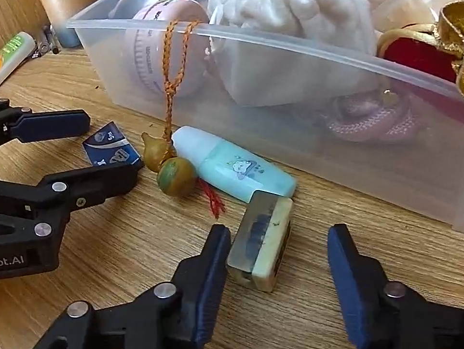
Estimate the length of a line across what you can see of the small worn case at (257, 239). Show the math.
Actual size ≈ 1.8 cm
Endpoints: (236, 233), (284, 247)
Size in pixels = sqrt((284 - 236)^2 + (247 - 233)^2) = 50 px
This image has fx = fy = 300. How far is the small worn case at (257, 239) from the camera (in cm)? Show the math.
Distance from the camera = focal length * actual size / size in pixels = 300 * 1.8 / 50 = 10.8 cm
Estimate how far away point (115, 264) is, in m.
0.122
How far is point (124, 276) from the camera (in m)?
0.118
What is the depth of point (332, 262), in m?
0.103
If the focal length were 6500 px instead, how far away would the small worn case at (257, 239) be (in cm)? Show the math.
Distance from the camera = focal length * actual size / size in pixels = 6500 * 1.8 / 50 = 234.0 cm
